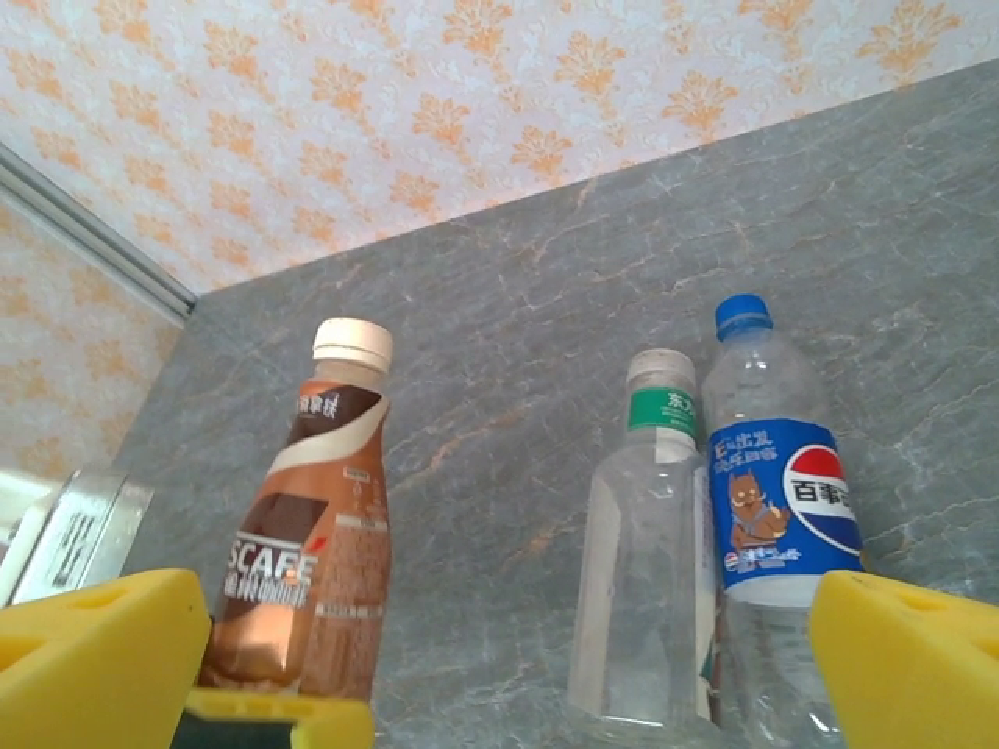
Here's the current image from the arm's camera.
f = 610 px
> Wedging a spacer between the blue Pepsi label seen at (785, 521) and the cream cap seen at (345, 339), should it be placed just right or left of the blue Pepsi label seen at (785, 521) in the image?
left
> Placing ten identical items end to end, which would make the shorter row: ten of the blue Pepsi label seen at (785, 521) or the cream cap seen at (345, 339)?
the cream cap
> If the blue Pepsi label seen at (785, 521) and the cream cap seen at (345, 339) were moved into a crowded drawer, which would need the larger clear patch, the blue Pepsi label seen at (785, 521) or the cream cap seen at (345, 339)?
the blue Pepsi label
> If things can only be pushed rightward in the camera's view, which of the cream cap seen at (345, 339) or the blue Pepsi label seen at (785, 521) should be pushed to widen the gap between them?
the blue Pepsi label
